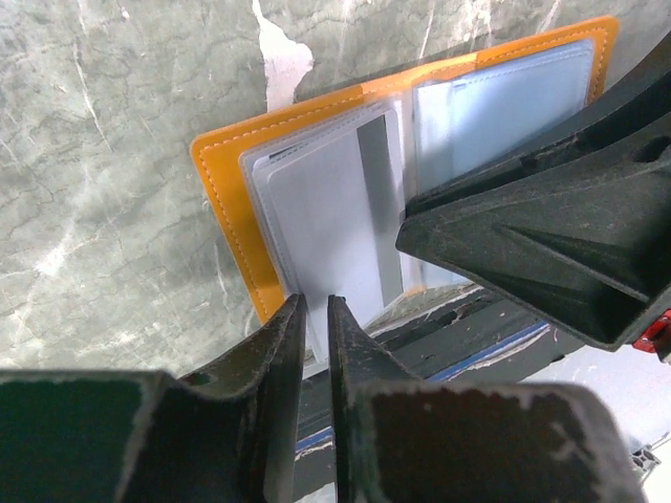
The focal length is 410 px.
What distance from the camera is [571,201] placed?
12.3 centimetres

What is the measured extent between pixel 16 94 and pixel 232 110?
2.12 inches

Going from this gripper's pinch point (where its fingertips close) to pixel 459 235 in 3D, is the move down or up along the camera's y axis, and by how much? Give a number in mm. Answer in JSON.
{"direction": "up", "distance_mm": 25}

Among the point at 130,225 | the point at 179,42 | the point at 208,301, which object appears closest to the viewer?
the point at 179,42

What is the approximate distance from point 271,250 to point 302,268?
0.042 ft

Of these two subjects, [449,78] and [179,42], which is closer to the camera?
[179,42]

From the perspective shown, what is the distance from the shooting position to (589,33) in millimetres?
155

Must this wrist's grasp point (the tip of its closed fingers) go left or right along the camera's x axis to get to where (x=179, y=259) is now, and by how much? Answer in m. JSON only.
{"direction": "left", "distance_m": 0.056}

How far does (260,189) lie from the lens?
0.410ft

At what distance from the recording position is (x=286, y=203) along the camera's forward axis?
13.1 centimetres

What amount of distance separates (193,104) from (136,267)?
5.9 cm

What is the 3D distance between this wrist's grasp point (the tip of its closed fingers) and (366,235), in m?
0.029

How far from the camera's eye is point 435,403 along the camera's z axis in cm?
3.2

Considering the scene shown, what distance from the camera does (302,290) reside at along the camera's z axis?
15.1 cm

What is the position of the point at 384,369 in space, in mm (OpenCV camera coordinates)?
(10, 23, 81)

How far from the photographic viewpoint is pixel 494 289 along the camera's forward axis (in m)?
0.148

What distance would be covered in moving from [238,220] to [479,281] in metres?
0.088

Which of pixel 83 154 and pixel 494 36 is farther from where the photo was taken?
pixel 494 36

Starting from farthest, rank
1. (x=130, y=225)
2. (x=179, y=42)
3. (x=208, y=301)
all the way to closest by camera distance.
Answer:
1. (x=208, y=301)
2. (x=130, y=225)
3. (x=179, y=42)

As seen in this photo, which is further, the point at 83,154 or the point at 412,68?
the point at 412,68

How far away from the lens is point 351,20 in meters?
0.124

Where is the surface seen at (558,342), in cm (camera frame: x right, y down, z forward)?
(15.4, 6.0, 28.0)

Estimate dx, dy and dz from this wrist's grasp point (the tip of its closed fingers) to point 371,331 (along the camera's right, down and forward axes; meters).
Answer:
(0.017, 0.020, 0.057)

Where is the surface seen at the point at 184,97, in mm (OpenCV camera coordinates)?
(-43, -45, 117)

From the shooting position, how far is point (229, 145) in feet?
0.410

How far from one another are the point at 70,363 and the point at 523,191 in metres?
0.168

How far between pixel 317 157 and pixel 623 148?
0.086 metres
